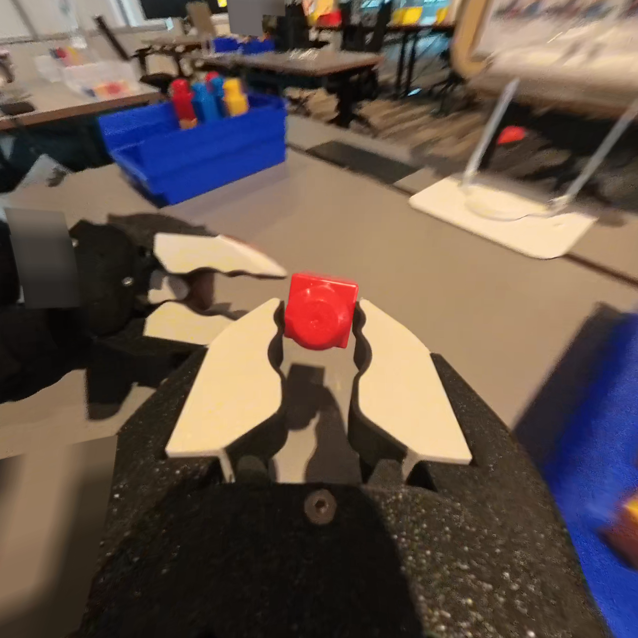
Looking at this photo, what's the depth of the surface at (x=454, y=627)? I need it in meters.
0.037 meters
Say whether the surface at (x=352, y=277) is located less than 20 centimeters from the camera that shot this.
no
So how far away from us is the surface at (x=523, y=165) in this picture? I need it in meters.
2.377 meters
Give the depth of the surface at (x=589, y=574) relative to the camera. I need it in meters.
0.159 meters
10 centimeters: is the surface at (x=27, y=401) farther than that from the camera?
yes
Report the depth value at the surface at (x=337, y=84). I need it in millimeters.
2283 millimeters
